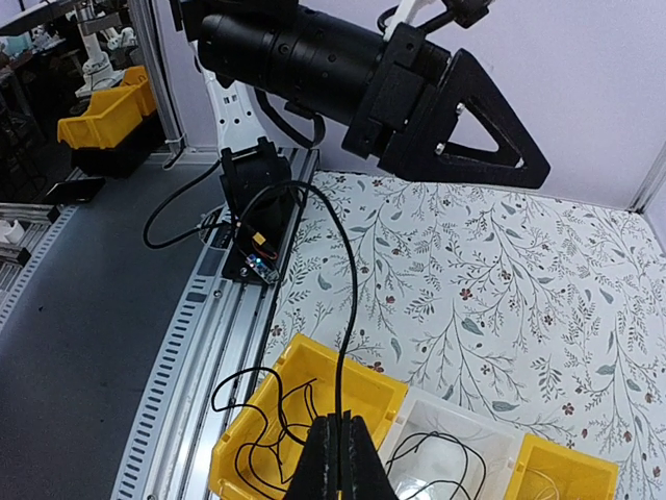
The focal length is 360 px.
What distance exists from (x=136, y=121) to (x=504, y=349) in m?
0.762

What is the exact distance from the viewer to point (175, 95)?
0.597 m

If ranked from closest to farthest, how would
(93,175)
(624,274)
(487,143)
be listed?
(624,274), (487,143), (93,175)

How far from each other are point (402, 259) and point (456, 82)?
37.1 centimetres

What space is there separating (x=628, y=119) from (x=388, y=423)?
671mm

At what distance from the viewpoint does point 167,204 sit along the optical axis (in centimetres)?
57.7

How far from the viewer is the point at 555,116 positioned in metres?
0.522

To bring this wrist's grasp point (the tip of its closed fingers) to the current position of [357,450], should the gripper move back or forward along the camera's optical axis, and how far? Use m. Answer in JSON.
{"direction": "back", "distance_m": 0.021}

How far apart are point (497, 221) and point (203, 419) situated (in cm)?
51.6

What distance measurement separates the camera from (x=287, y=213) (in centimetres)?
54.2

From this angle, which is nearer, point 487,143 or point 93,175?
point 487,143

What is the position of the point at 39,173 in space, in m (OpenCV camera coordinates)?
(-2.368, -0.593, 2.115)

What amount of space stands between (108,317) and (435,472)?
0.462 metres

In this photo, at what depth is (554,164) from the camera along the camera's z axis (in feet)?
1.946

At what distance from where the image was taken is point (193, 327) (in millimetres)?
424

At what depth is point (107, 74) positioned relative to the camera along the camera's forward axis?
0.945m

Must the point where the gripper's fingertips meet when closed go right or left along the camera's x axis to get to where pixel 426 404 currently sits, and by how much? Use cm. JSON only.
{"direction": "right", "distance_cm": 8.1}

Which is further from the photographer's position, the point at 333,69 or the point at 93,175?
the point at 93,175

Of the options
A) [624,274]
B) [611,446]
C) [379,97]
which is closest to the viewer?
[379,97]

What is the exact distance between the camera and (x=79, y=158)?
608 mm

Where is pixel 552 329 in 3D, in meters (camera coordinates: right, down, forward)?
(0.294, 0.111, 0.410)

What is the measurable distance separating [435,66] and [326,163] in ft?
1.767

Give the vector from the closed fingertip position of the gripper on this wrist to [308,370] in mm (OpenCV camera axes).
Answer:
(-29, 77, 266)

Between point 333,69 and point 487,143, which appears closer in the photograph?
point 333,69

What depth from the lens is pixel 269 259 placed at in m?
0.479

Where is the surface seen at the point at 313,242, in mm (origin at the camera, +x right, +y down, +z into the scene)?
(-30, -8, 517)

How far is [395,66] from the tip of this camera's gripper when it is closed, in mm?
138
